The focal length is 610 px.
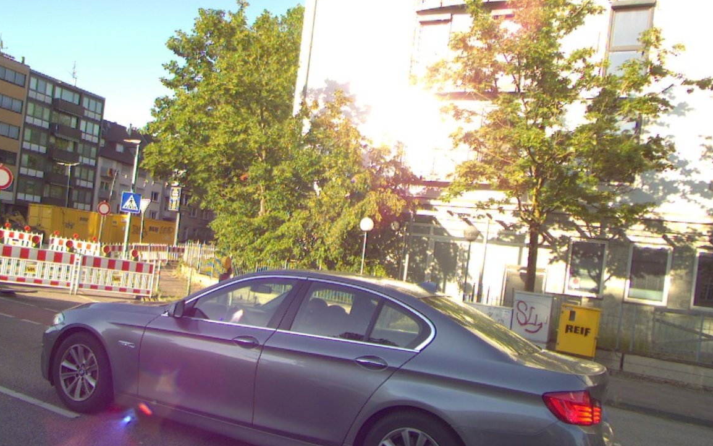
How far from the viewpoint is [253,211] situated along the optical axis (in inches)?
838

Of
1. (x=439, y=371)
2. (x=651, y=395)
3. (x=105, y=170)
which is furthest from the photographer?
(x=105, y=170)

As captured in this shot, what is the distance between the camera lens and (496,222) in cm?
1959

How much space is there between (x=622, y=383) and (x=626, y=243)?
716 centimetres

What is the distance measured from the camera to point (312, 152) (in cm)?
1997

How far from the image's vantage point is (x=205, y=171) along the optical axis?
2322cm

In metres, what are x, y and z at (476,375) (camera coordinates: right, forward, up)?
(0.72, 3.79, -0.90)

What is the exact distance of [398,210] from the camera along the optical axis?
17213mm

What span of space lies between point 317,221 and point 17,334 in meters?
10.1

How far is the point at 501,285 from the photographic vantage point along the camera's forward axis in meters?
19.5

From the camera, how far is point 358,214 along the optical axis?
16.3 m

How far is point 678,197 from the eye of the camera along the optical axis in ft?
59.5

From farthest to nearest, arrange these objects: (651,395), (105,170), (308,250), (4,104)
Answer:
1. (105,170)
2. (4,104)
3. (308,250)
4. (651,395)

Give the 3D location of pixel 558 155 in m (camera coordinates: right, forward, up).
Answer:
(4.72, 15.27, 1.50)

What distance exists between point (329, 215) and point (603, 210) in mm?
6889

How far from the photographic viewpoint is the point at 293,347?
4.20m

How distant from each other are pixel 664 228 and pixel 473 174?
6824 millimetres

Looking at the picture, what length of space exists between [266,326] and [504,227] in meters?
15.9

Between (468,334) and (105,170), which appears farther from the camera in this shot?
(105,170)

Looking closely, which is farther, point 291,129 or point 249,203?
point 249,203

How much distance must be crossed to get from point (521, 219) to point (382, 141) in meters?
5.94

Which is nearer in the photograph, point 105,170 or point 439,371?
point 439,371

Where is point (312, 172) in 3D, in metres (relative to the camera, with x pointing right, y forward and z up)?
(-1.37, 18.46, 1.43)
